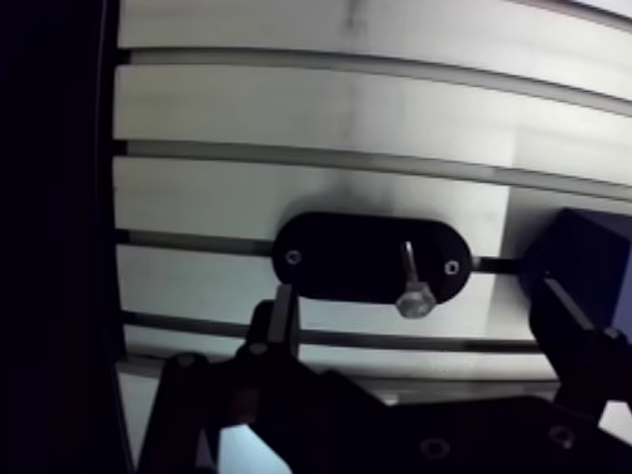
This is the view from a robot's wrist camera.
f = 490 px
Measure the width of the black oval holder from the image. (in centimetres) No need to be exact. Don't use digits.
four centimetres
What's the camera's distance to the silver hex-head bolt in centimetres? No need to be exact. Don't use digits.
twenty-two centimetres
longest dimension the black oval holder
(in centimetres) No need to be exact. Don't use digits.
ten centimetres
In this picture, how far from the camera is the black oval holder in centimetres? No need to be exact. Don't use digits.
twenty-four centimetres
